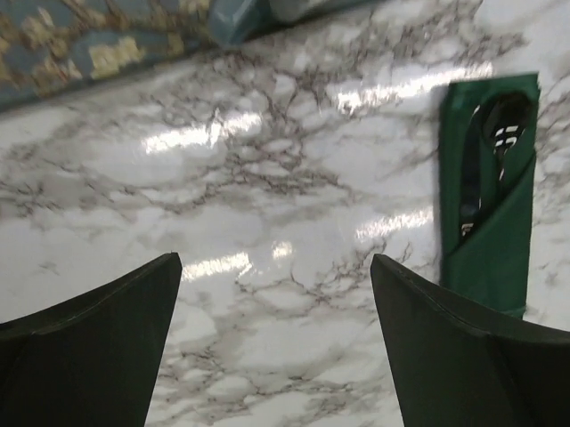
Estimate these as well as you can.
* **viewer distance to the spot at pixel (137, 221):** 0.310m
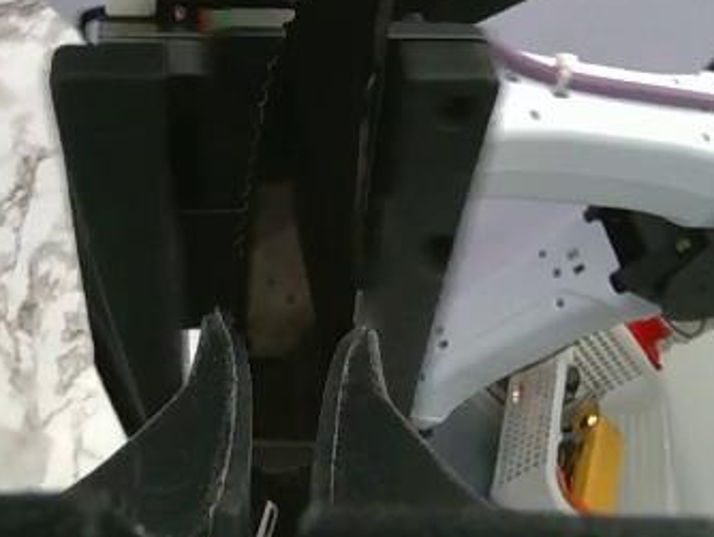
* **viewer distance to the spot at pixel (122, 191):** 0.163m
